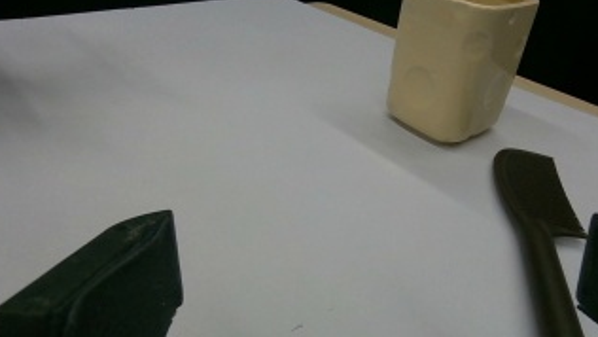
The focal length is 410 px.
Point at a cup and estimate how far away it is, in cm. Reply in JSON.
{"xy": [466, 21], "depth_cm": 27.3}
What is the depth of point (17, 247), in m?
0.216
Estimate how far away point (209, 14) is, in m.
0.559
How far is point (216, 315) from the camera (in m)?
0.195
